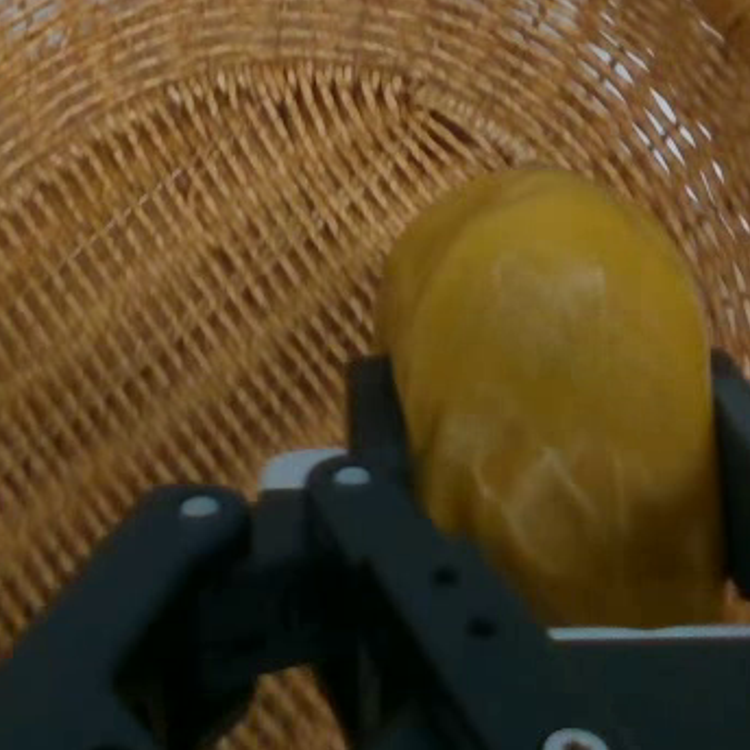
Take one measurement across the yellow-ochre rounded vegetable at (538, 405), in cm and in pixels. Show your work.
True size: about 4.0 cm
Edges: (405, 423), (712, 383)
Apparent size = sqrt((712 - 405)^2 + (423 - 383)^2) = 310 px
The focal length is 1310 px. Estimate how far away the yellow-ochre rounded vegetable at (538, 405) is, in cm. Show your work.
Distance = focal length * true size / apparent size = 1310 * 4.0 / 310 = 16.9 cm
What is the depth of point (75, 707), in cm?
10.7
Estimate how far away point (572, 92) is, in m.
0.325
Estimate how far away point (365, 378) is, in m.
0.182
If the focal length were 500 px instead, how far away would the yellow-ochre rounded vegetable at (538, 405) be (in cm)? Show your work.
Distance = focal length * true size / apparent size = 500 * 4.0 / 310 = 6.5 cm
